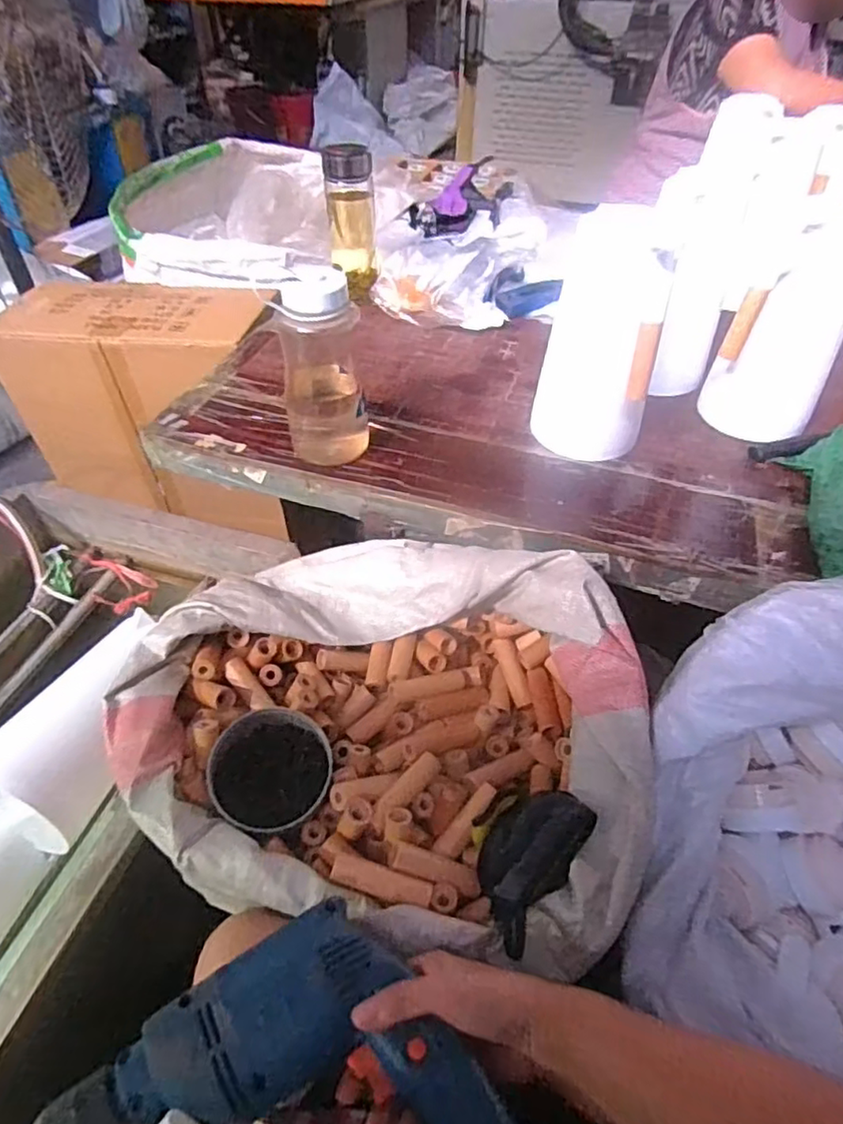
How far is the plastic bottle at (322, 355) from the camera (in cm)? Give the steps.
Endpoints: (311, 266), (331, 466)
Real size ≈ 21.0 cm
Size in pixels = √((331 - 311)² + (466 - 266)²) = 201 px
Focal length ≈ 630 px
Depth = focal length × real size / size in pixels = 630 × 21.0 / 201 = 65.8 cm
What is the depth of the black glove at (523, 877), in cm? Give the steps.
Endpoints: (591, 809), (505, 952)
Real size ≈ 13.0 cm
Size in pixels = √((591 - 505)² + (952 - 809)²) = 167 px
Depth = focal length × real size / size in pixels = 630 × 13.0 / 167 = 49.0 cm
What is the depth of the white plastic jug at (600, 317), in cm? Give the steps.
Endpoints: (634, 205), (577, 462)
Real size ≈ 28.0 cm
Size in pixels = √((634 - 577)² + (462 - 205)²) = 263 px
Depth = focal length × real size / size in pixels = 630 × 28.0 / 263 = 67.1 cm
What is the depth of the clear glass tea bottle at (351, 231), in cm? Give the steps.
Endpoints: (345, 143), (360, 300)
Real size ≈ 22.8 cm
Size in pixels = √((360 - 345)² + (300 - 143)²) = 158 px
Depth = focal length × real size / size in pixels = 630 × 22.8 / 158 = 90.9 cm
